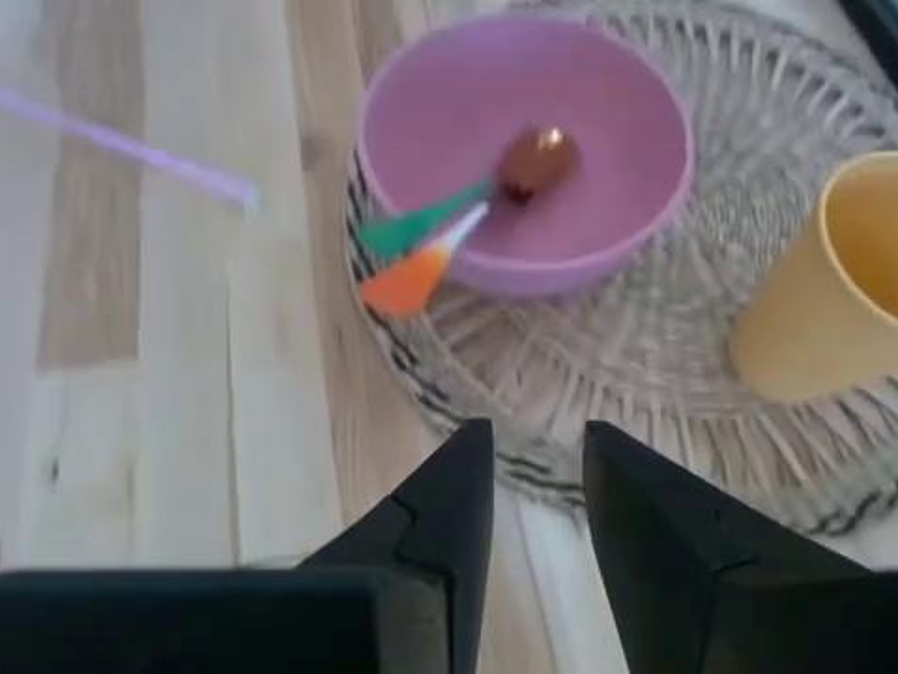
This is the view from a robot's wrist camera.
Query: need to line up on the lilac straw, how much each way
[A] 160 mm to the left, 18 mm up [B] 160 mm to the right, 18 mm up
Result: A
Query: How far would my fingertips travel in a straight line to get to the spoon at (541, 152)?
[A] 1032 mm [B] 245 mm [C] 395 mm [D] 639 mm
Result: B
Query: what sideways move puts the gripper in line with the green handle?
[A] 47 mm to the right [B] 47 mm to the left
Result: B
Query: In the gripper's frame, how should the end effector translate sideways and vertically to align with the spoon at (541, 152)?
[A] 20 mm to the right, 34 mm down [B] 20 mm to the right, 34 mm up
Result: B
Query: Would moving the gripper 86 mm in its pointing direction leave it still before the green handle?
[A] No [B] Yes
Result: B
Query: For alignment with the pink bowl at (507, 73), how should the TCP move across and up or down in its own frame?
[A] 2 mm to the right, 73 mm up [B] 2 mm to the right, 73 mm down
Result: A
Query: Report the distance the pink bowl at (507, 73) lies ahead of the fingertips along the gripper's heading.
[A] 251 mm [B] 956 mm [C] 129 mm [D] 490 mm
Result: A
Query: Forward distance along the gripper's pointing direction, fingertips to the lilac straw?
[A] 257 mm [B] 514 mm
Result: A
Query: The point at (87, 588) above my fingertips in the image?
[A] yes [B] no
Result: B
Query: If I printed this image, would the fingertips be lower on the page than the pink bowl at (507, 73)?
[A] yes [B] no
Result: A
